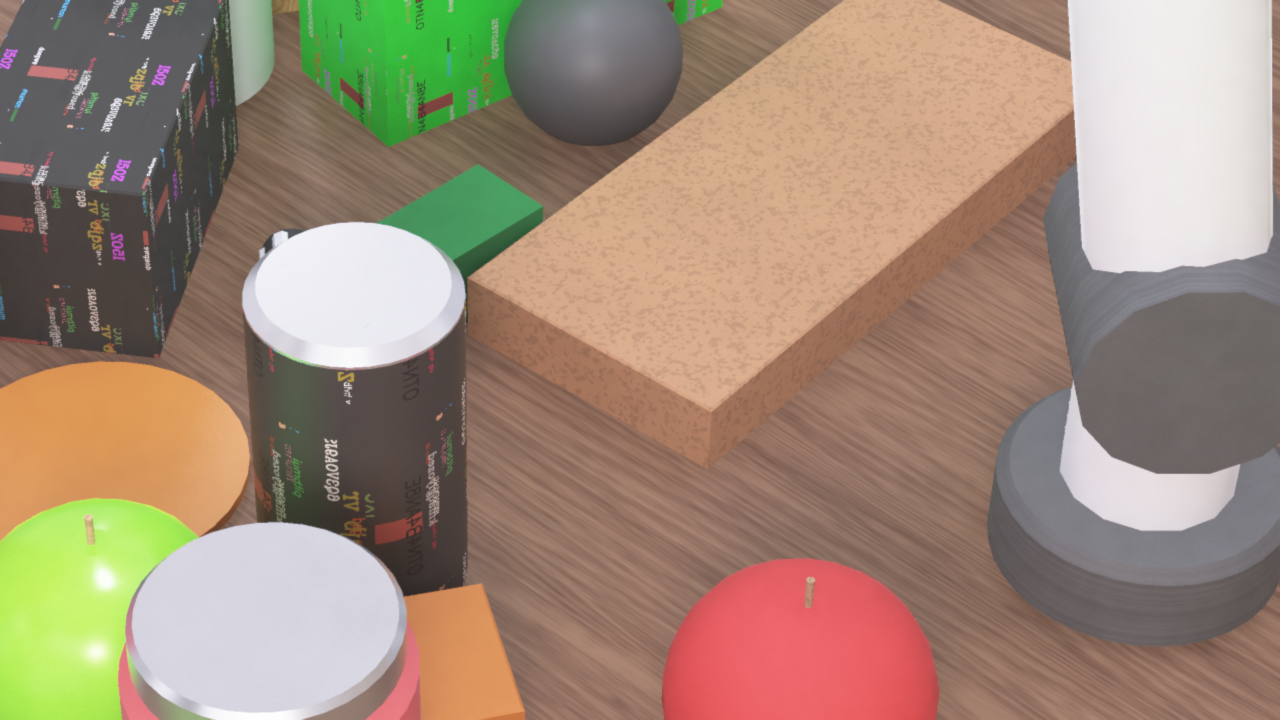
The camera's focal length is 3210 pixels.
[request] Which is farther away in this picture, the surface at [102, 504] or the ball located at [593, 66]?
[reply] It's the ball located at [593, 66].
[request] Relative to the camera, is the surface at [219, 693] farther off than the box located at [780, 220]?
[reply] no
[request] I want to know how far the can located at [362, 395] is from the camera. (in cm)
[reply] Close to 93.4 cm.
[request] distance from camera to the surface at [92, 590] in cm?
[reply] It's roughly 92.1 cm from the lens.
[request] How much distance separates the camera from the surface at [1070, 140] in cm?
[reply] It's about 119.6 cm away.
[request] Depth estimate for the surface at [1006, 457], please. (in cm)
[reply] I'd say 103.0 cm.
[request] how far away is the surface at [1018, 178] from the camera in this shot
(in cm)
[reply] It's roughly 117.2 cm from the lens.
